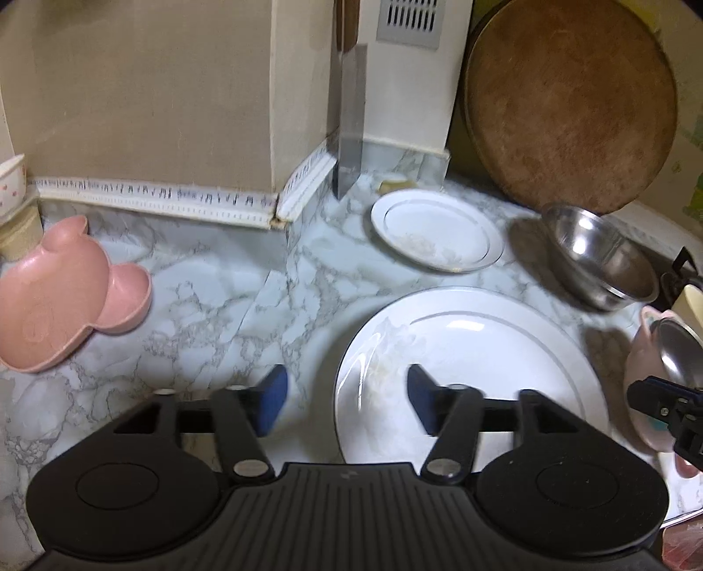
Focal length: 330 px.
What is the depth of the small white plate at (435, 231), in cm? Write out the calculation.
Real size ≈ 15.7 cm
Opposite edges: (373, 204), (500, 257)
Apparent size = √((500 - 373)² + (257 - 204)²) = 138 px
Depth = focal length · real size / apparent size = 330 · 15.7 / 138 = 37.5 cm
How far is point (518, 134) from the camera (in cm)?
36.1
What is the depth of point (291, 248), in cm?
29.0
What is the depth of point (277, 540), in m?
0.04
